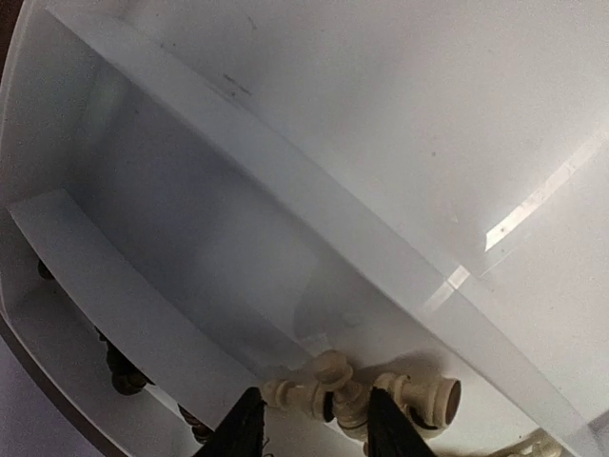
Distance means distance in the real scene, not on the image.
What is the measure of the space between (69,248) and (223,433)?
0.300 ft

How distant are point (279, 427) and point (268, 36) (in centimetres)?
12.8

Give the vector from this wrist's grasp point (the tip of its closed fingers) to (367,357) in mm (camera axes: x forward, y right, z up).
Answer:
(7, 17, 13)

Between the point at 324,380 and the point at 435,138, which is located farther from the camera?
the point at 324,380

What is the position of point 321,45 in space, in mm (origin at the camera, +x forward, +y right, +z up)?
(72, 2, 49)

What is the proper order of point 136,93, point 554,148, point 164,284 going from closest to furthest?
point 554,148 < point 136,93 < point 164,284

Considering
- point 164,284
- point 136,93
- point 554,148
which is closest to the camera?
point 554,148

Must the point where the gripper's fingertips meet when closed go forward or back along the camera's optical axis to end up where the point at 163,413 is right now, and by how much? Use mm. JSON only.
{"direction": "forward", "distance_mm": 51}

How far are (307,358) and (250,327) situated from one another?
0.90 inches

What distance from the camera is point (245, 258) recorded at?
0.10m

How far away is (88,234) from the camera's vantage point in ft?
0.36

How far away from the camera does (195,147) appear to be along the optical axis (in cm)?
9.1

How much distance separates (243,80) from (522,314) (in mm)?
107

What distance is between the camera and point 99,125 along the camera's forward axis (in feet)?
0.32

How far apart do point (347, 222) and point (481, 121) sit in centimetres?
4.3

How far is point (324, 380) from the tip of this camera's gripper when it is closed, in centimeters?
1.0

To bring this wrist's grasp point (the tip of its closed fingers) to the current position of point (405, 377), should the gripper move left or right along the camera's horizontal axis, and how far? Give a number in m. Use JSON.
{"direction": "right", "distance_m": 0.029}

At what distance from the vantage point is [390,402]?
0.08 meters

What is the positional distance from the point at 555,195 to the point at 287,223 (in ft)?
0.25

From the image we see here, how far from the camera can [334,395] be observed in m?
0.10

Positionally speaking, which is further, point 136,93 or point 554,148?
point 136,93

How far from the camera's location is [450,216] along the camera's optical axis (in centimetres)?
7.9

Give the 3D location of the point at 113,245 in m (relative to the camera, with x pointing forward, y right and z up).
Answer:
(0.116, -0.083, -0.003)

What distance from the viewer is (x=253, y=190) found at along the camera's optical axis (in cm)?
9.1

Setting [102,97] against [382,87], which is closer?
[382,87]

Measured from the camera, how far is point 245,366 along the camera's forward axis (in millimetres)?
117

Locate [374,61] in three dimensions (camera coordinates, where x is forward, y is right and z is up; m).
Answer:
(0.070, 0.015, 0.044)
